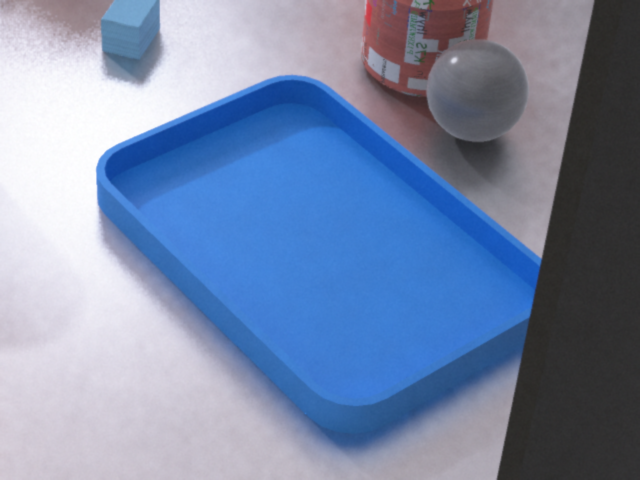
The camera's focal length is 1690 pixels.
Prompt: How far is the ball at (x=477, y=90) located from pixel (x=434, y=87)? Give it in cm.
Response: 3.2cm

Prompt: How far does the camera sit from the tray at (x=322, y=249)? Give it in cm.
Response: 103.0cm

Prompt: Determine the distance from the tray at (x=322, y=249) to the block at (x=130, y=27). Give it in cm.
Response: 23.0cm

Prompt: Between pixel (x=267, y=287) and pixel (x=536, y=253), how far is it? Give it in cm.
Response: 17.1cm

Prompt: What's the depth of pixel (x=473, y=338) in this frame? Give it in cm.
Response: 98.2cm

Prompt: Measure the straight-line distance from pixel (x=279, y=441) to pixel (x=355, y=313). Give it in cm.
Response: 10.7cm

